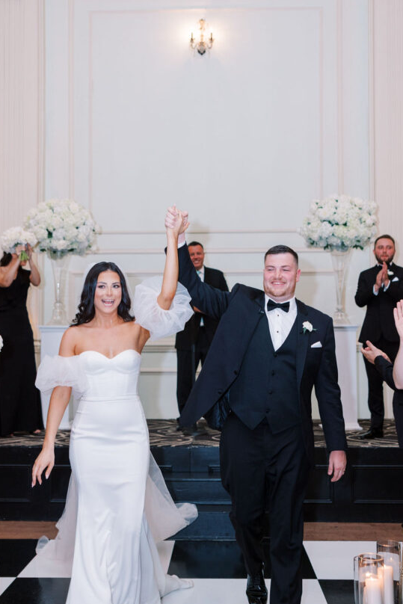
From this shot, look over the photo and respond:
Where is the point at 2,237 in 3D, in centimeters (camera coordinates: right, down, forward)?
(-167, -54, 591)

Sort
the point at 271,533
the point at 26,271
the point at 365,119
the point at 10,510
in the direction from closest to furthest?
the point at 271,533, the point at 10,510, the point at 26,271, the point at 365,119

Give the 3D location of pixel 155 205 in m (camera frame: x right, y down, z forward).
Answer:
(-0.51, -1.08, 7.90)

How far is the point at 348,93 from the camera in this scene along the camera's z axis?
785cm

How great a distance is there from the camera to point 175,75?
793cm

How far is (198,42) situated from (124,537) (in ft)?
20.2

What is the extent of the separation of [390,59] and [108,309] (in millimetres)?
5725

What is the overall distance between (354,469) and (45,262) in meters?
4.31

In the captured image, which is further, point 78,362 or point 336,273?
point 336,273

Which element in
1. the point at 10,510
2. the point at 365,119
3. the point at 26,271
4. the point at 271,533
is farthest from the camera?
the point at 365,119

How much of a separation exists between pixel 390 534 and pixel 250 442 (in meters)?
2.10

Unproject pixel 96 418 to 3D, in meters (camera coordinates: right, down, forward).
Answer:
(-0.48, 0.54, 3.22)

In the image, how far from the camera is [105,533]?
304cm

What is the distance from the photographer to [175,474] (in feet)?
16.6

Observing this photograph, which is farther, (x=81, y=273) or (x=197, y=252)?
(x=81, y=273)

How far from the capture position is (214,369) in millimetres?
3184

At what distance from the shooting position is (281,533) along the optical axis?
9.86 feet

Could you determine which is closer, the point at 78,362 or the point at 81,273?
the point at 78,362

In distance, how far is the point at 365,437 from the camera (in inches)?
223

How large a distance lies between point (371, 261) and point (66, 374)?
5215mm

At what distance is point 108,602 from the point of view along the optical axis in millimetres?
2912

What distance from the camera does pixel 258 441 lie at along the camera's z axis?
3144mm

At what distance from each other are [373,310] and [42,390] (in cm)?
359
